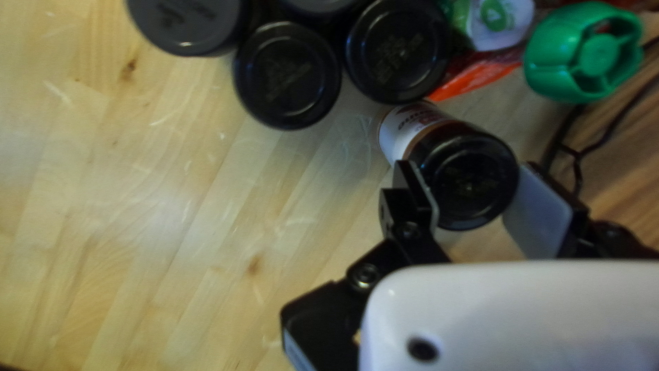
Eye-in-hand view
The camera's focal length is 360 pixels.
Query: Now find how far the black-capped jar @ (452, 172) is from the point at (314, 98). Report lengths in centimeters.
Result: Looks like 6.5 centimeters.
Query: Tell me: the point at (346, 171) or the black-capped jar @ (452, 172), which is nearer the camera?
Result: Looks like the black-capped jar @ (452, 172).
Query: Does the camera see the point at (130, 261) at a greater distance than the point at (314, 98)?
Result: Yes.
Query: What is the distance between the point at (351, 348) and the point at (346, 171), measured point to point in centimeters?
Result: Best guess: 19.2 centimeters.
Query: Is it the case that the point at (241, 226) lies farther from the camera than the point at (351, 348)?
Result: Yes.
